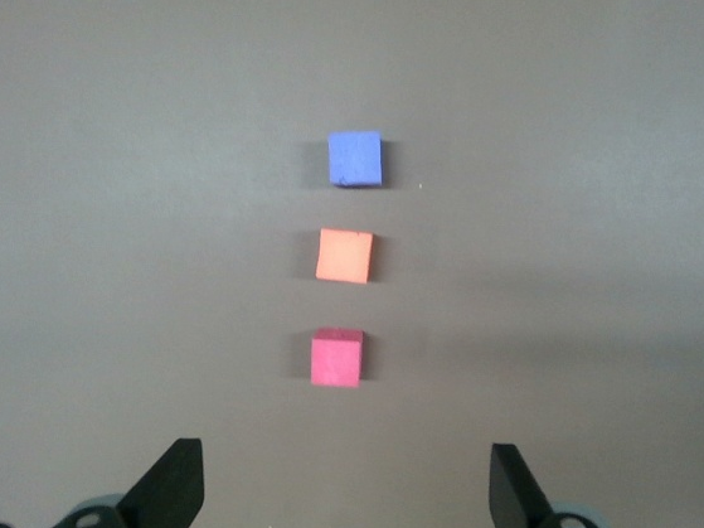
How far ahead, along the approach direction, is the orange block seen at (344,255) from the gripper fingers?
Something like 17.3 in.
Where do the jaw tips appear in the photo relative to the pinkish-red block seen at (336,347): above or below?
The jaw tips appear below the pinkish-red block seen at (336,347) in the photo.
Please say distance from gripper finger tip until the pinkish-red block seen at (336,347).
17.6 in from the fingertips.
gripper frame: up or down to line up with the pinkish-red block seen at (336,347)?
It's down in the gripper's frame.
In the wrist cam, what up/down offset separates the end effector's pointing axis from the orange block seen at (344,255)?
Go 2.4 in up.
